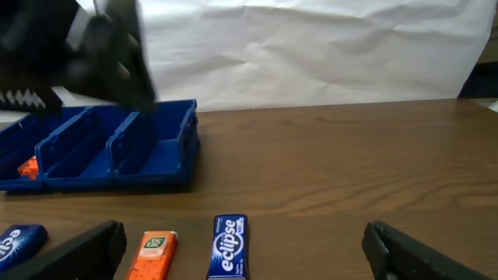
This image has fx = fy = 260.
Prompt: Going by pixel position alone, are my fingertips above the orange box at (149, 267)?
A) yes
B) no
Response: A

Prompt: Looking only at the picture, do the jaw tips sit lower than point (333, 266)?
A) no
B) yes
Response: A

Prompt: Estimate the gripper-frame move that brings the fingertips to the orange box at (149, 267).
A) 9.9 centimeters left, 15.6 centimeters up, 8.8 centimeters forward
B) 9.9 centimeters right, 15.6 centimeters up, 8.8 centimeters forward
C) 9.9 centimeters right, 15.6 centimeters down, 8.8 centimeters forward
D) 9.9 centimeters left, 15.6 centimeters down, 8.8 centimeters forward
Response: D

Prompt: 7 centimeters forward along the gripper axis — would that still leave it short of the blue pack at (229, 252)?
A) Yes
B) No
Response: A

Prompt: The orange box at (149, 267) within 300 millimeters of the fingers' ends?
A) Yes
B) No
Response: A

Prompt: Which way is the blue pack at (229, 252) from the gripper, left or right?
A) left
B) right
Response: A

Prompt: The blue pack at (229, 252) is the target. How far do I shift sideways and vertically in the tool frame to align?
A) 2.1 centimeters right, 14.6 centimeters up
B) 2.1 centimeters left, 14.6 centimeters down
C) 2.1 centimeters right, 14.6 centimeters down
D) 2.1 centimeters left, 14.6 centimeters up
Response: B

